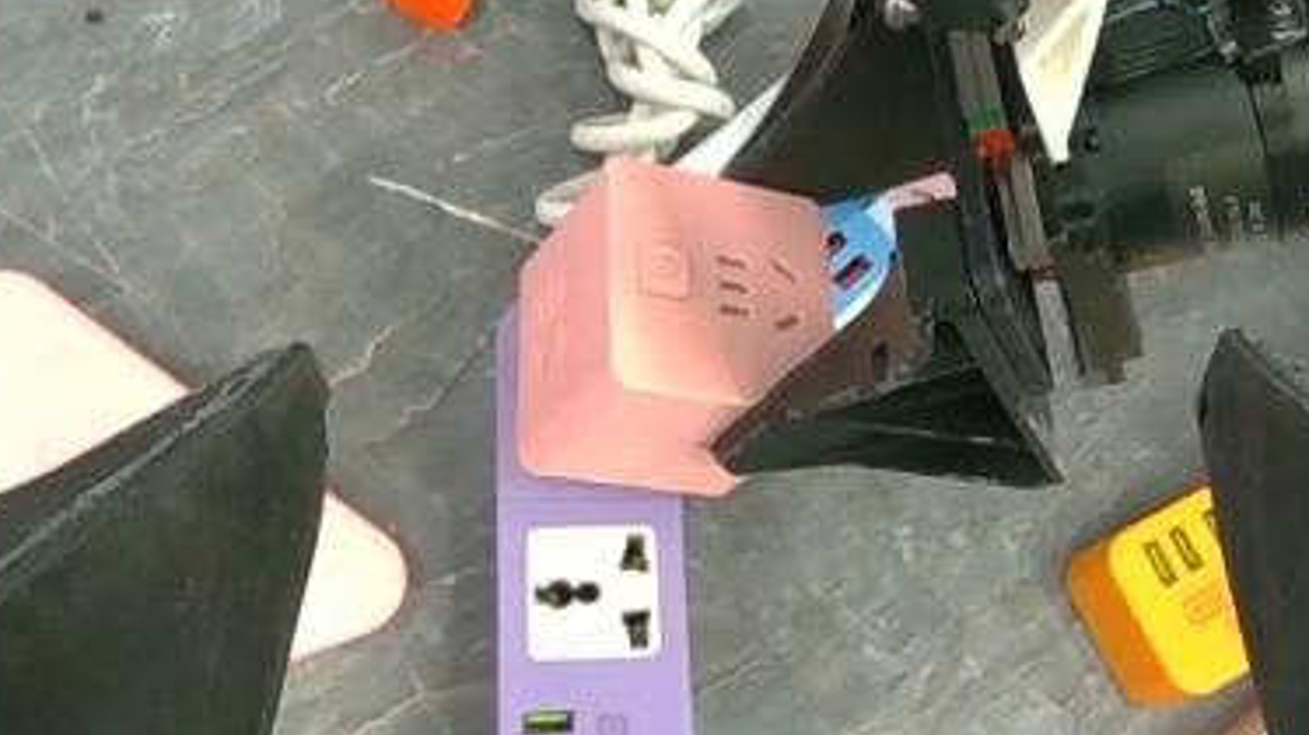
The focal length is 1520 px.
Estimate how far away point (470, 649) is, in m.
0.408
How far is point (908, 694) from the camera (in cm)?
42.8
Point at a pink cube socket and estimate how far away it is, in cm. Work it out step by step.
Location: (673, 292)
Edges: (655, 489), (691, 176)
Apparent size = √((691 − 655)² + (489 − 176)²) = 315 px
Real size ≈ 7.6 cm
Depth = focal length × real size ÷ apparent size = 1520 × 7.6 ÷ 315 = 36.7 cm
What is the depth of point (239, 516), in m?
0.123
